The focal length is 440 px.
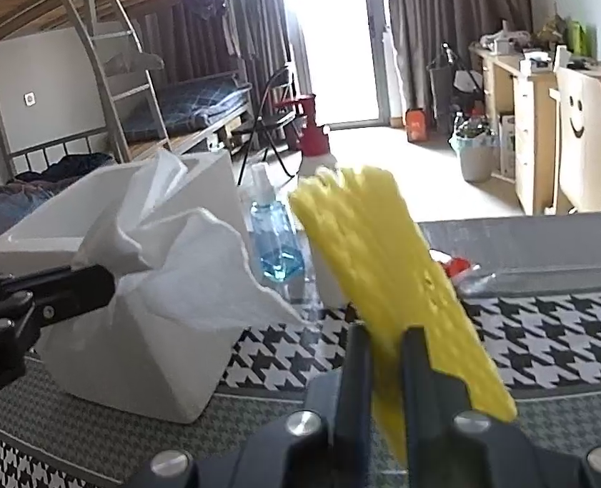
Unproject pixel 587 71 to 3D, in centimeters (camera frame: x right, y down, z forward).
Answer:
(122.0, -76.0, 150.2)

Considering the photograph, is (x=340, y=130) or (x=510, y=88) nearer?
(x=510, y=88)

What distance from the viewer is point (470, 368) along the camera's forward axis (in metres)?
0.116

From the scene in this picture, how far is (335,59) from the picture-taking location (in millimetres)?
3725

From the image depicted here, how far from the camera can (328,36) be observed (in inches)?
142.98

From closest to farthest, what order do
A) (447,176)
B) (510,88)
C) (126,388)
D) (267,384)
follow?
(126,388), (267,384), (510,88), (447,176)

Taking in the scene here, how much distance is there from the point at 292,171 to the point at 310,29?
1485mm

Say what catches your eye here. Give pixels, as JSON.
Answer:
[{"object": "yellow foam net sleeve", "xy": [384, 254]}]

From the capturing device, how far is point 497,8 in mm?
3017

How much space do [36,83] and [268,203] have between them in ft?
9.712

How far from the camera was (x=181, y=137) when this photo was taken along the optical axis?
9.677ft

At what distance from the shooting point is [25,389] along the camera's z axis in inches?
15.27

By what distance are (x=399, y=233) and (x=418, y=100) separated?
3.673m

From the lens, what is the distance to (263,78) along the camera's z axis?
3719 mm

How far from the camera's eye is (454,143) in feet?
8.055

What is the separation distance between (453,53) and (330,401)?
3335 millimetres

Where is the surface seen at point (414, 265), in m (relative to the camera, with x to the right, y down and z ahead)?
(0.034, 0.006, 0.127)

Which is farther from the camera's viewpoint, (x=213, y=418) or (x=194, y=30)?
(x=194, y=30)
